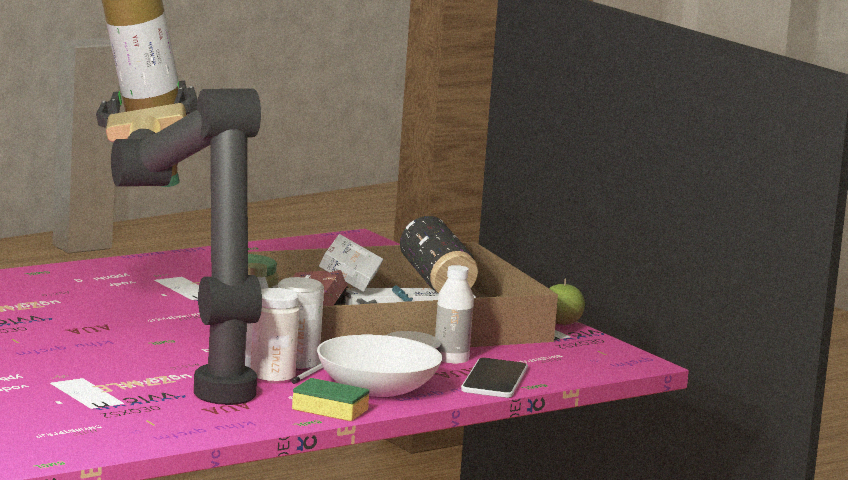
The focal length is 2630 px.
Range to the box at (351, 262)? around 13.0 feet
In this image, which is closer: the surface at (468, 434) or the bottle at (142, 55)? the bottle at (142, 55)
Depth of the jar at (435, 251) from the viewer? around 13.1 feet
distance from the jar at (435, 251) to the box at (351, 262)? around 0.4 feet
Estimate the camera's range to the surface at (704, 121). around 13.8 feet
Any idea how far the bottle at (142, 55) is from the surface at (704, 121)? around 3.0 feet
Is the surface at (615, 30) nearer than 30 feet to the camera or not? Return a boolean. true
